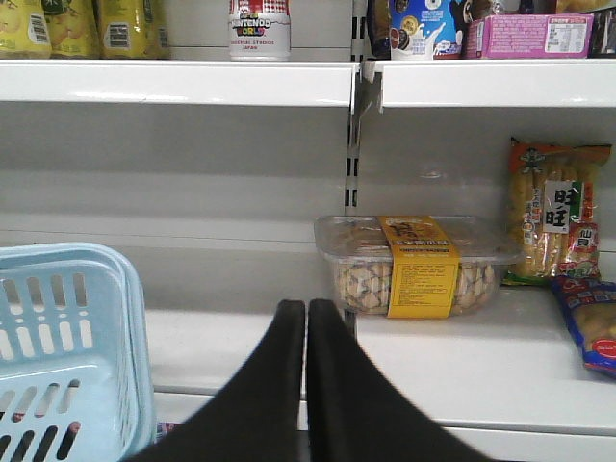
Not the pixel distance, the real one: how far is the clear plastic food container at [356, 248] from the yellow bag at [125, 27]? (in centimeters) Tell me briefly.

~37.8 centimeters

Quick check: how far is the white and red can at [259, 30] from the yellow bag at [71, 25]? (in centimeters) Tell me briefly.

Approximately 26.1 centimeters.

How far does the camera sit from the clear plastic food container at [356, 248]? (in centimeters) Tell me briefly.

Depth: 56.1 centimeters.

